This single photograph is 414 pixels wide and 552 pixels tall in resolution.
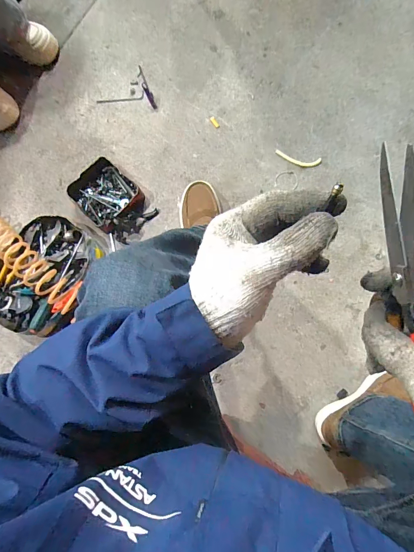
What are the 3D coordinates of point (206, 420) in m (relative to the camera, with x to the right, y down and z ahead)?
(0.000, 0.180, 0.404)

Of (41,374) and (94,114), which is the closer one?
(41,374)

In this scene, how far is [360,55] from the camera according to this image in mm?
869

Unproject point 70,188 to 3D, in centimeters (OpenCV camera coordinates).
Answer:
(-36.5, -23.4, 86.9)

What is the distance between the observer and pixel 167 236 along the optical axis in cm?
48.9

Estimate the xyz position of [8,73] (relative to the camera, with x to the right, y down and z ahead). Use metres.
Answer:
(-0.560, -0.572, 0.915)

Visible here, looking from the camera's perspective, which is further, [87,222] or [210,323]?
[87,222]

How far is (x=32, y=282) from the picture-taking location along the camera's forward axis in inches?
31.21

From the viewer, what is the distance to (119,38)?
92.6cm

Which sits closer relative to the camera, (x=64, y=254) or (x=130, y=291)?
(x=130, y=291)

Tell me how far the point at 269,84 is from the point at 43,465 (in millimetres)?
965

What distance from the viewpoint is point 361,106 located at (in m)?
0.855

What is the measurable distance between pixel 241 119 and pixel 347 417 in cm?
77.5

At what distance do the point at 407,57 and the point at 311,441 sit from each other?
39.92 inches

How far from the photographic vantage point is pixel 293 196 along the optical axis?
0.791 ft

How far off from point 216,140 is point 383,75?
1.554 ft

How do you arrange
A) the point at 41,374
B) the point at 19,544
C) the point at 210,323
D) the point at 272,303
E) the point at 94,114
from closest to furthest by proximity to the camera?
the point at 19,544 → the point at 210,323 → the point at 41,374 → the point at 272,303 → the point at 94,114

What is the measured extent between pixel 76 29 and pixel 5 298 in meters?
0.802

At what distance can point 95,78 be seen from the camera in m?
0.919

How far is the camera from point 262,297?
0.238m

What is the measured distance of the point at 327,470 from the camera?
753mm

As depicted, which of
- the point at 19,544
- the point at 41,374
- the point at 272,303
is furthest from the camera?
the point at 272,303

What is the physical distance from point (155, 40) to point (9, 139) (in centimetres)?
50.2
